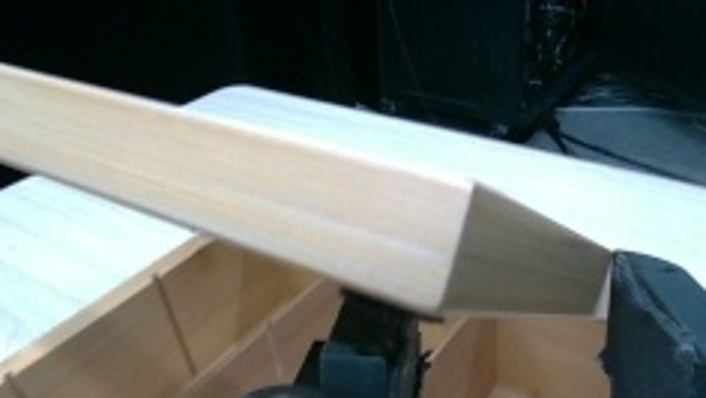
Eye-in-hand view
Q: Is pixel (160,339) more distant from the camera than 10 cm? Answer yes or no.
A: Yes.
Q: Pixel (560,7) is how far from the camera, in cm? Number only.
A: 198.6
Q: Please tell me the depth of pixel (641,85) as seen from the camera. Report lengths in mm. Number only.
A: 2057
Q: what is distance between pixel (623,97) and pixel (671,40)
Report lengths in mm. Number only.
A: 244
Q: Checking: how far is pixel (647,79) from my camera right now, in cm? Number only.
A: 202.8
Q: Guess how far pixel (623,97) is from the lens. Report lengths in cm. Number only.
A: 208.8
